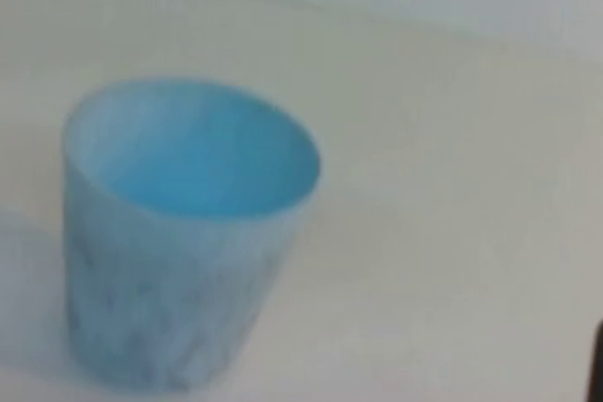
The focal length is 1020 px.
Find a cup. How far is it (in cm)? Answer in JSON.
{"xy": [190, 175], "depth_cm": 34.8}
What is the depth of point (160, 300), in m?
0.300
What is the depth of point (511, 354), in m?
0.385
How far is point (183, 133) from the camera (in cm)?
34.1
